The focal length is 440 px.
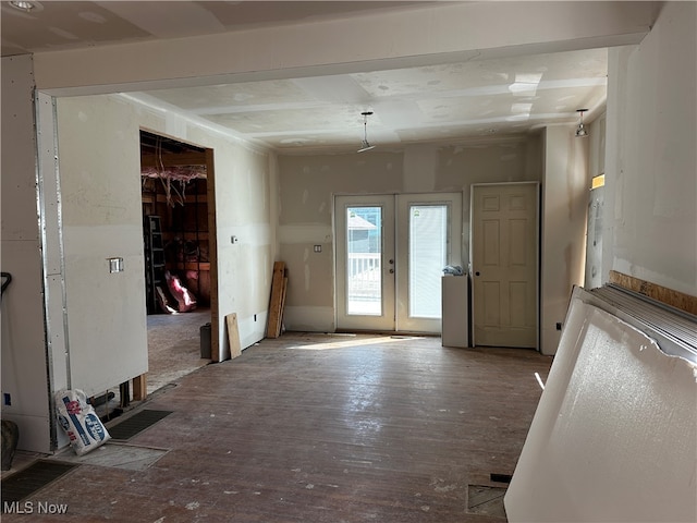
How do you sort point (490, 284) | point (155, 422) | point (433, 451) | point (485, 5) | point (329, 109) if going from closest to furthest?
point (485, 5)
point (433, 451)
point (155, 422)
point (329, 109)
point (490, 284)

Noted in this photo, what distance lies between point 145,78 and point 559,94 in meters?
3.24

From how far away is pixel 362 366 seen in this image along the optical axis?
4727 mm

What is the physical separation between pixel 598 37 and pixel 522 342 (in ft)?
13.3

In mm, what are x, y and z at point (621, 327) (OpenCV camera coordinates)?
(901, 218, 1439)

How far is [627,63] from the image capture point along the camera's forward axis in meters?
2.20

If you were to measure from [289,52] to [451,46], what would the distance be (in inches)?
33.5

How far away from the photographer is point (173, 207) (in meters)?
9.05

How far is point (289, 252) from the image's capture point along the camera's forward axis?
6465mm

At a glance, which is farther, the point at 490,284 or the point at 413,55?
the point at 490,284

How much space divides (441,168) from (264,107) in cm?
270

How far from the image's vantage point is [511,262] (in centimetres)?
533

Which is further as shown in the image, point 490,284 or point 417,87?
point 490,284

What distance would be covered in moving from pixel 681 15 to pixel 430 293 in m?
4.56

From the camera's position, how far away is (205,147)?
4.67 metres

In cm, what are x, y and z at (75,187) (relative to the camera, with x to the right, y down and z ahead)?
(-193, -52, 309)

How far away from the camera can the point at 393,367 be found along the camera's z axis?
4.66 m

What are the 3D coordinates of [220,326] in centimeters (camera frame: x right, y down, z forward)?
(-146, 74, 496)

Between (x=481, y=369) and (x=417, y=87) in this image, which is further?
(x=481, y=369)

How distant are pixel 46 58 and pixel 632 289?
140 inches

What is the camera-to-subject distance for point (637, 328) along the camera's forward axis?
134 centimetres

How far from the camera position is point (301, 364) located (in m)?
4.84

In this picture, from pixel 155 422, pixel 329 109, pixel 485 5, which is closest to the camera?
pixel 485 5
